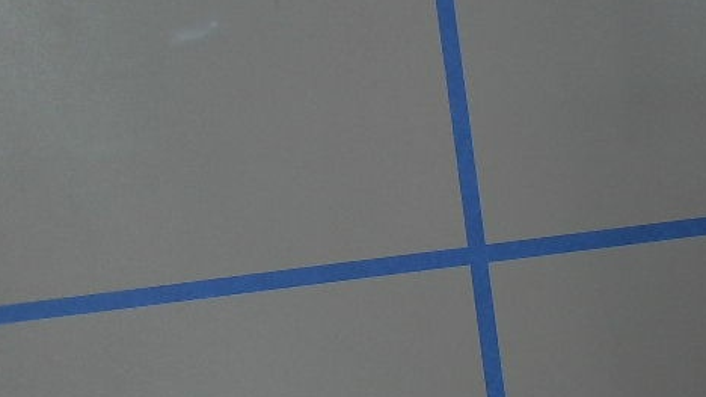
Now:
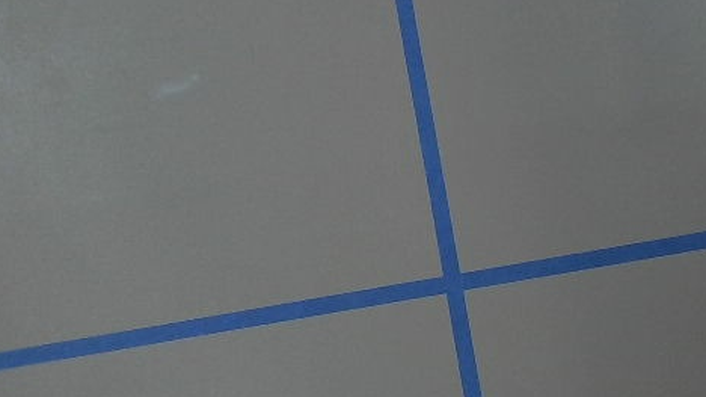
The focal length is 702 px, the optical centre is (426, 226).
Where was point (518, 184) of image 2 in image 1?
[550, 154]
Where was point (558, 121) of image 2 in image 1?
[596, 90]
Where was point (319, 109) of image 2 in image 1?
[344, 65]
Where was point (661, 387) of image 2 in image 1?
[688, 371]
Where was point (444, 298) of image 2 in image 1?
[467, 269]
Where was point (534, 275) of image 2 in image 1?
[563, 250]
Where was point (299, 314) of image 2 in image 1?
[315, 280]
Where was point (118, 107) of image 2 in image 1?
[130, 52]
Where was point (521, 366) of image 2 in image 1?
[544, 343]
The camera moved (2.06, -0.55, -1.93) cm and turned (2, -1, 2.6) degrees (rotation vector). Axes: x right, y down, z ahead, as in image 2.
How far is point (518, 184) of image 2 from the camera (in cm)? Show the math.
Same point in image 1: (550, 154)
Lens distortion: small
Corrected for the turn = (550, 154) rotated by (-2, 1, -2.6) degrees = (559, 173)
Disparity in x = 559 − 518 = 41 px
Pixels from centre = 559 − 426 = 133 px
Depth = (focal length × move right − pixels from centre × move ahead) / disparity = (702 × 2.06 − 133 × (-1.93)) / 41 = (1446.12 − (-256.69)) / 41 = 1702.81 / 41 = 41.5 cm
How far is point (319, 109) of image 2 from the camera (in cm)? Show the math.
Same point in image 1: (344, 65)
Lens distortion: small
Corrected for the turn = (344, 65) rotated by (-2, 1, -2.6) degrees = (350, 94)
Disparity in x = 350 − 319 = 31 px
Pixels from centre = 350 − 426 = -76 px
Depth = (focal length × move right − pixels from centre × move ahead) / disparity = (702 × 2.06 − (-76) × (-1.93)) / 31 = (1446.12 − 146.68) / 31 = 1299.44 / 31 = 41.9 cm
